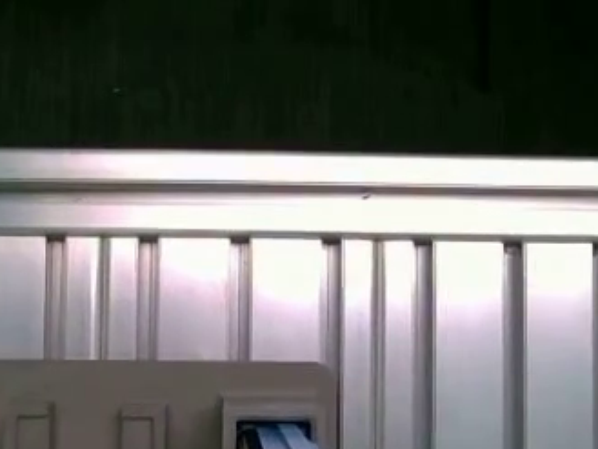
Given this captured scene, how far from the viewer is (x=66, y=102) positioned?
1128mm

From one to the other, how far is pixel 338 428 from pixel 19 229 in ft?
0.530

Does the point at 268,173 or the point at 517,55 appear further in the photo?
the point at 517,55

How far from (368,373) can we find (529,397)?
2.81 inches

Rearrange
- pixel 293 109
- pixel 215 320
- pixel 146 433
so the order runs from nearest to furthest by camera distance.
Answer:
pixel 146 433 < pixel 215 320 < pixel 293 109

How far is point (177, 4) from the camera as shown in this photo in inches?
45.74

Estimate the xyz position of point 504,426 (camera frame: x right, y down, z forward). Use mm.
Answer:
(89, 87, 311)

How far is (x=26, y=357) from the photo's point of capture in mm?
294

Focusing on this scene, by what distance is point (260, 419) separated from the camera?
0.888 ft

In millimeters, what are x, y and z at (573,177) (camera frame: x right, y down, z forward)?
(119, -20, 326)

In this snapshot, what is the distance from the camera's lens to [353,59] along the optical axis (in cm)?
117.5

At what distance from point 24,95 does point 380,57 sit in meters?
0.565

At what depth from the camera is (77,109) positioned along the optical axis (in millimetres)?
1128

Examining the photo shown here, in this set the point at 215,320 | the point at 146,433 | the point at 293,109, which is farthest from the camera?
the point at 293,109

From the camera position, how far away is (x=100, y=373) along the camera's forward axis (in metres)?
0.289

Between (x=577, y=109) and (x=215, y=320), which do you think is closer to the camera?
(x=215, y=320)

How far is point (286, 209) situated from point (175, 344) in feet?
0.246

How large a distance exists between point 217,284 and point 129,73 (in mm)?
905

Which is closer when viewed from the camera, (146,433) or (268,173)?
(146,433)

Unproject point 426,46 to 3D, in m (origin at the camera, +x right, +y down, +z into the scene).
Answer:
(0.199, -0.280, 1.189)

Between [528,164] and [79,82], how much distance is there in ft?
3.098

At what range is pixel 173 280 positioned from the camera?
30.6cm

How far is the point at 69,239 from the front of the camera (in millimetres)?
304
